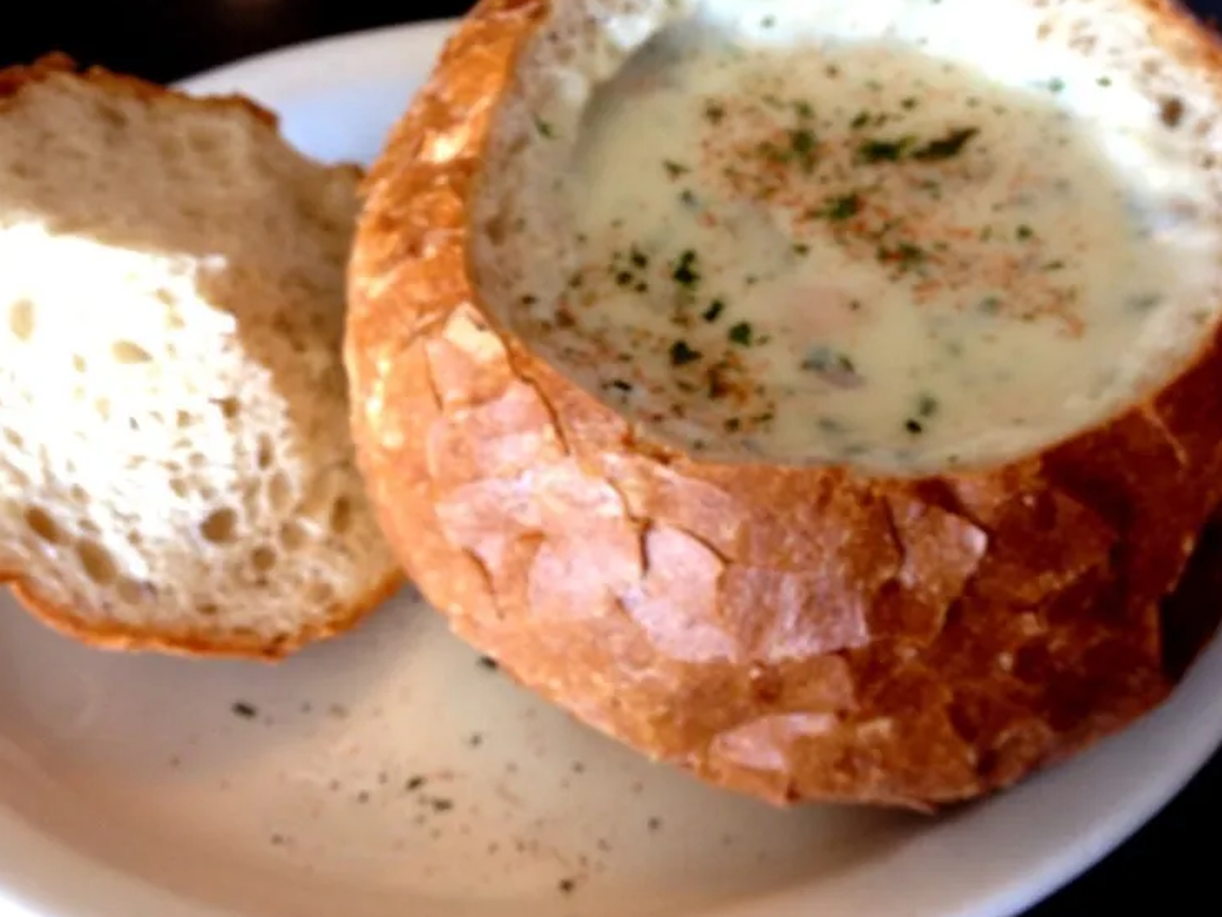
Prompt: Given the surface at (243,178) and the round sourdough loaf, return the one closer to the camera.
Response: The round sourdough loaf is nearer.

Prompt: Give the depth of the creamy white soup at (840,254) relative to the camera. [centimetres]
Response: Looks like 32.3 cm.

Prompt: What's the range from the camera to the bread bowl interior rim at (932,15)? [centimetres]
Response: I'd say 35.0 cm.

